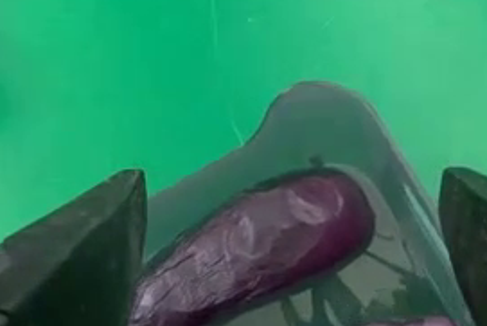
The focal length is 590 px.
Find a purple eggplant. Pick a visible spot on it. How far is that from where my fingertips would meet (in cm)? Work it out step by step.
Where the fingertips would meet: pixel (309, 194), depth ≈ 10.9 cm
Purple eggplant: pixel (293, 229), depth ≈ 24.1 cm
Forward = object depth − fingertip depth = 24.1 − 10.9 = 13.2 cm
Right of the fingertips ≈ 0.6 cm
Down from the fingertips ≈ 3.7 cm
Total distance = √(forward² + right² + down²) = √(13.2² + 0.6² + 3.7²) = 13.7 cm
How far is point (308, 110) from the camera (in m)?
0.207
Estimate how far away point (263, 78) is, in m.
0.299
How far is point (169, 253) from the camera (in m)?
0.242
